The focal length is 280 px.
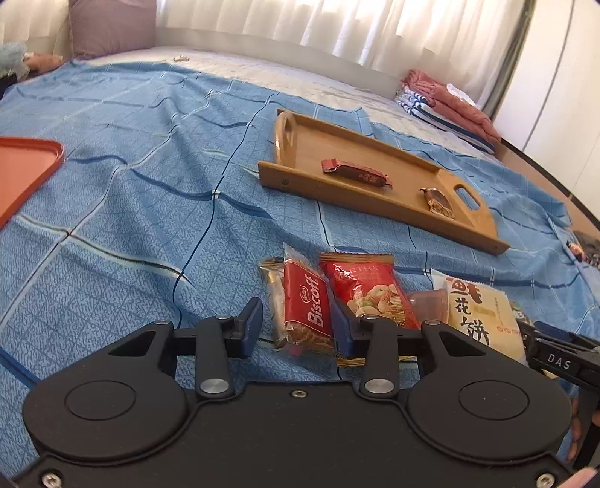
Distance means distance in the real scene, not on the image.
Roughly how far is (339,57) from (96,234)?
1612mm

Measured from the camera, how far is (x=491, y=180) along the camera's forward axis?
0.722 metres

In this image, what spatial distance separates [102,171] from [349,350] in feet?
0.852

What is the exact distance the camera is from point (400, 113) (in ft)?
3.733

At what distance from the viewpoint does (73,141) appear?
251mm

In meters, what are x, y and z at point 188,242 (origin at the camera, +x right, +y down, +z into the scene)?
(-0.081, -0.001, 0.194)

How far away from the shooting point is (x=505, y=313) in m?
0.192

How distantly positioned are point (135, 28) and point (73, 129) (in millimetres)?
1270

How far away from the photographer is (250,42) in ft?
4.183

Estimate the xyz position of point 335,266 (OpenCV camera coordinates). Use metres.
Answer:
(0.025, 0.015, 0.193)

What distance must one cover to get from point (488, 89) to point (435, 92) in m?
0.712

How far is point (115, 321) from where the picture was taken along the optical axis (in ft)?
0.424

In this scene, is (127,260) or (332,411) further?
(127,260)

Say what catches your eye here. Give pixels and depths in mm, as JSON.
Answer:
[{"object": "Biscoff packet", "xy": [309, 312], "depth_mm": 156}]

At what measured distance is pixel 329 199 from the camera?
0.973 ft

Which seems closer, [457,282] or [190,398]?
[190,398]

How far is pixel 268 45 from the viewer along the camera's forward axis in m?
1.291

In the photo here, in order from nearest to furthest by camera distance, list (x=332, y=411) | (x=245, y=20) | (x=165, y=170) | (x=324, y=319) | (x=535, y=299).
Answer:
1. (x=332, y=411)
2. (x=324, y=319)
3. (x=165, y=170)
4. (x=535, y=299)
5. (x=245, y=20)
